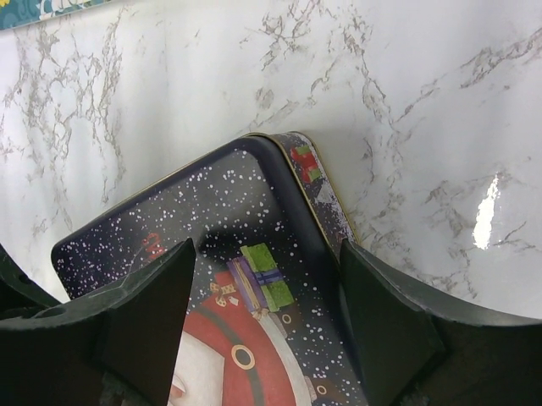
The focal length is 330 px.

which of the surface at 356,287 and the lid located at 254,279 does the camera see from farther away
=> lid located at 254,279
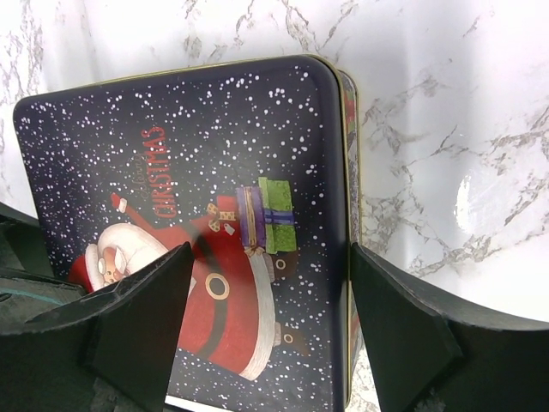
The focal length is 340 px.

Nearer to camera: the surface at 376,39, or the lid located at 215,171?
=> lid located at 215,171
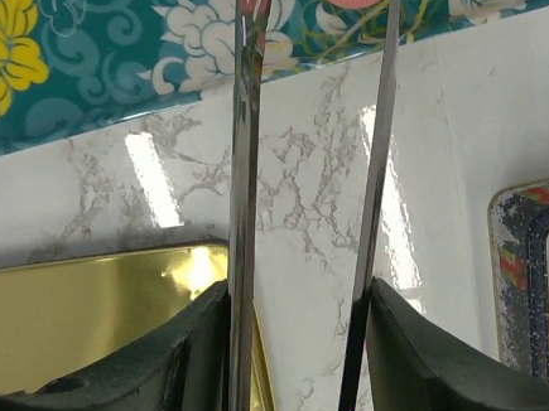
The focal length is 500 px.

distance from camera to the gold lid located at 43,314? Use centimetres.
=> 27.5
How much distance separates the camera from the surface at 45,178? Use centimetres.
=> 25.9
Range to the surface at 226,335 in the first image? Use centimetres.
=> 16.2
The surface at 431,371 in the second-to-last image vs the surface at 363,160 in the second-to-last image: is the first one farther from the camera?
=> No.
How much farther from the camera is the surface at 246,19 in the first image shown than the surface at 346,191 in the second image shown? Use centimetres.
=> 7.1
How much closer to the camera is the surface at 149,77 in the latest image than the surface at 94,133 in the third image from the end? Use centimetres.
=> 4.2
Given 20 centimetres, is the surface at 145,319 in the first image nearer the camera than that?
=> Yes.
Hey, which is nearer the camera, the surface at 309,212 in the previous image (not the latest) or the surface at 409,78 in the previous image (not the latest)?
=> surface at 309,212 in the previous image (not the latest)
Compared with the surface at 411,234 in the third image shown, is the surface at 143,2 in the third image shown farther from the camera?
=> No.
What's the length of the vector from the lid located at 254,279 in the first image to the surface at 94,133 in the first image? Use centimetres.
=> 22.4
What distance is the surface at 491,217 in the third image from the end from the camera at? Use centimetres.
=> 15.9
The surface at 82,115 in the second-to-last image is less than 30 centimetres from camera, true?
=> Yes.
